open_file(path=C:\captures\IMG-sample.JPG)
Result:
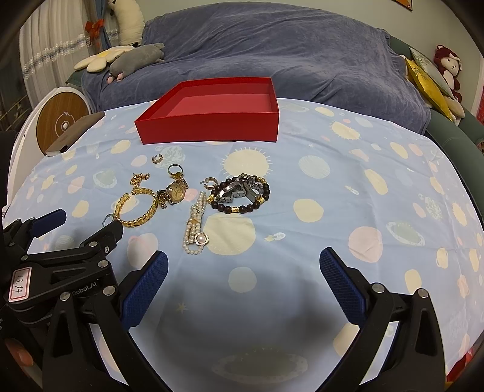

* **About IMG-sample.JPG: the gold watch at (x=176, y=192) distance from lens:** 21 cm
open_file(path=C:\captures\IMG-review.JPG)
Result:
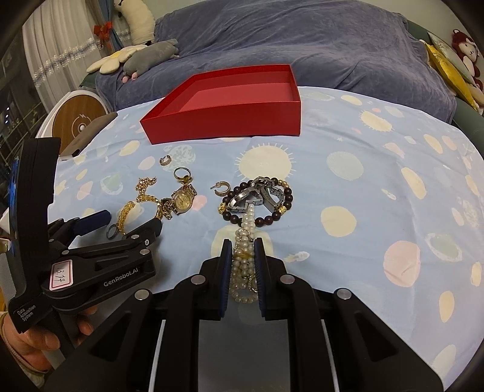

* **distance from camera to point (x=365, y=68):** 54 cm
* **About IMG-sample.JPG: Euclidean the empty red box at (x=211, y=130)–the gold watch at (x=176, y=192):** 12 cm
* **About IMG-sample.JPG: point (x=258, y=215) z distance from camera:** 20 cm
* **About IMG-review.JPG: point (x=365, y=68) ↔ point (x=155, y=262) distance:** 97 cm
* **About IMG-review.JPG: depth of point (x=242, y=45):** 86 cm
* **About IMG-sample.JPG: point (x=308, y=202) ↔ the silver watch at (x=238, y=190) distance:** 8 cm
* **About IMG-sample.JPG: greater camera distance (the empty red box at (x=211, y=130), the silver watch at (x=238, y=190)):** the empty red box
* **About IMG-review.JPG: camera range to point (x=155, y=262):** 15 cm
